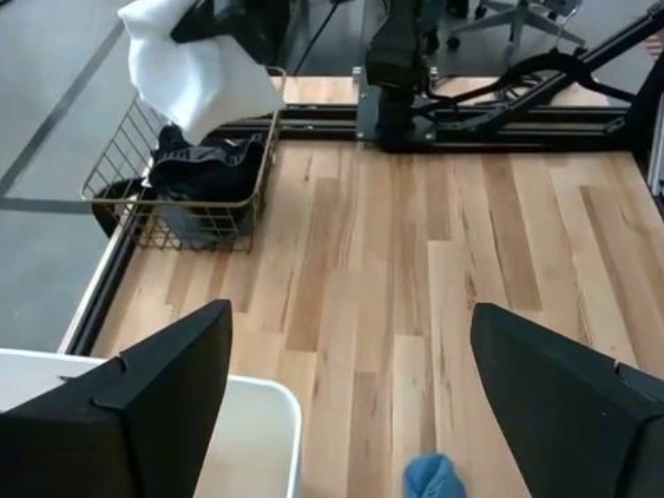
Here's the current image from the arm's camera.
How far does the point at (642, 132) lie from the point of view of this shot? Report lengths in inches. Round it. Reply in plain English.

Depth: 28 inches.

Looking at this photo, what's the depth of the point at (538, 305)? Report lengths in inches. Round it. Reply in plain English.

Maybe 22 inches.

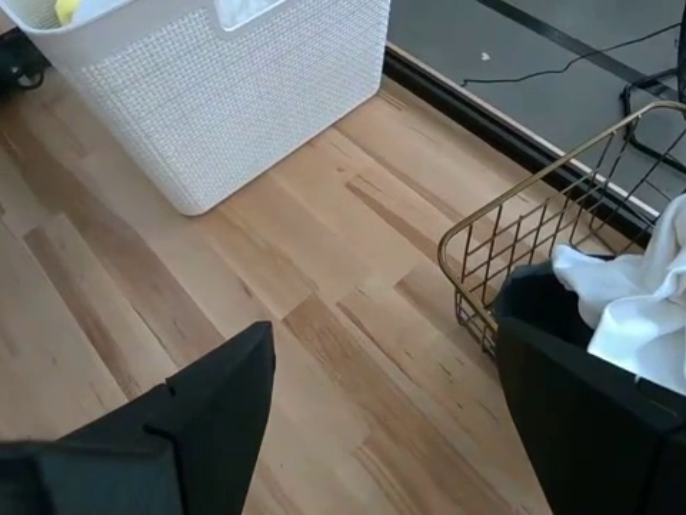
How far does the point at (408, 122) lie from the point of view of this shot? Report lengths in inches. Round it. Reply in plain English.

Depth: 19 inches.

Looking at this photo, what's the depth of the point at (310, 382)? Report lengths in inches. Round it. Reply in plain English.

Maybe 14 inches.

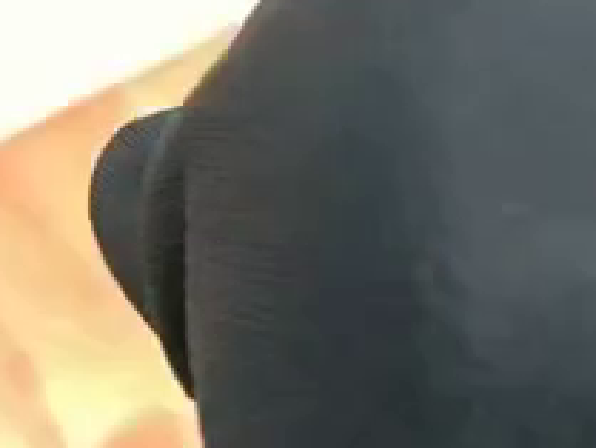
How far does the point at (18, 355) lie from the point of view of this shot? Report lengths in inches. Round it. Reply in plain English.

Depth: 15 inches.

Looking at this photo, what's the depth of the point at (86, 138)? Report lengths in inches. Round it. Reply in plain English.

Maybe 16 inches.

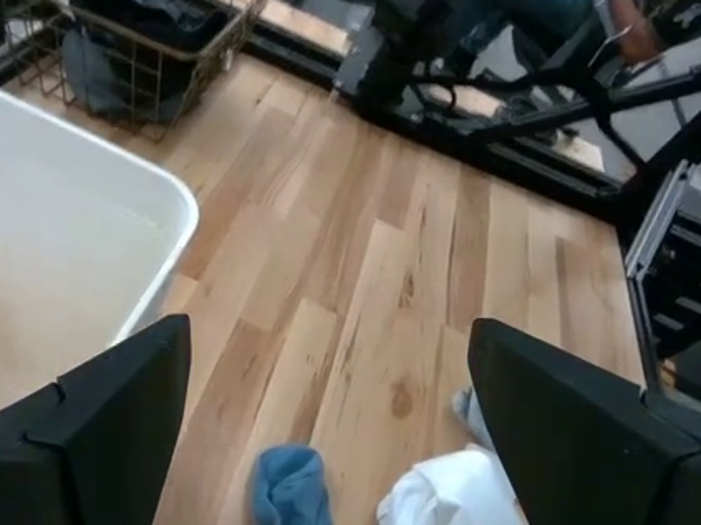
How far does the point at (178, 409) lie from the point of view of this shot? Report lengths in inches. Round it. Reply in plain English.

Depth: 4 inches.

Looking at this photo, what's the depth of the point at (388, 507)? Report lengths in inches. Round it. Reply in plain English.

Maybe 15 inches.

